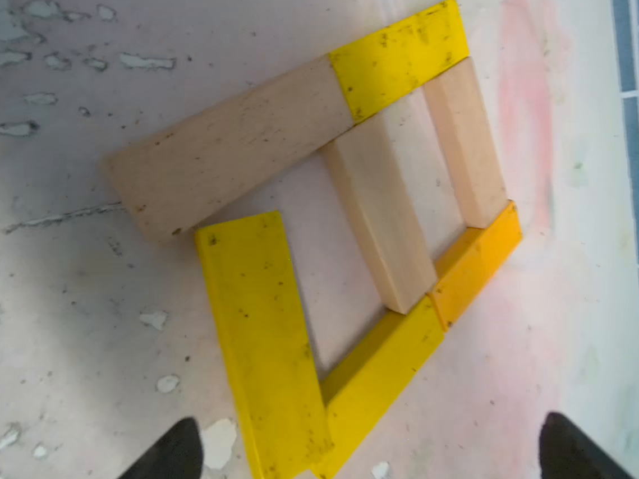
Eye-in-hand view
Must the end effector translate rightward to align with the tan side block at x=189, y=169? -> no
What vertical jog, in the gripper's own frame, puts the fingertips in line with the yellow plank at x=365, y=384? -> down 62 mm
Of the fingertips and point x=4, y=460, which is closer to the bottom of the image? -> point x=4, y=460
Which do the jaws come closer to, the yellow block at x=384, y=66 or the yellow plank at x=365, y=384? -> the yellow plank
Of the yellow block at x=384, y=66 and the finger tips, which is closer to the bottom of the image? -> the finger tips
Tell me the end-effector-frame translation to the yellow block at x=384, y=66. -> right 6 mm, up 63 mm and forward 120 mm
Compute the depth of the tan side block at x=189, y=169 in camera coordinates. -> 127 mm
